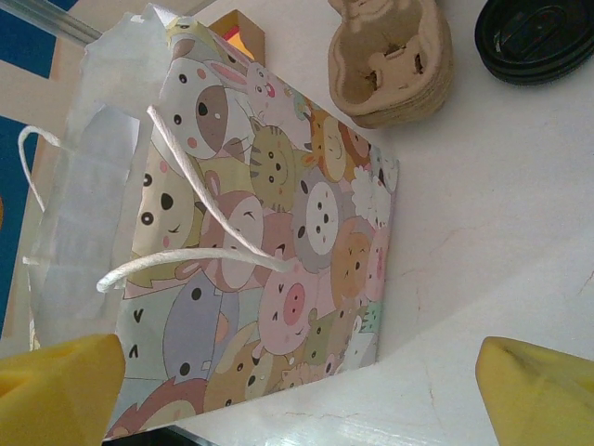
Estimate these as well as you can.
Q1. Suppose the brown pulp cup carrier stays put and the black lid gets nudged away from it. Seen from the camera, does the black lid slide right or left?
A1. right

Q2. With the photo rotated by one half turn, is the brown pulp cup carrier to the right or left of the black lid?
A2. right

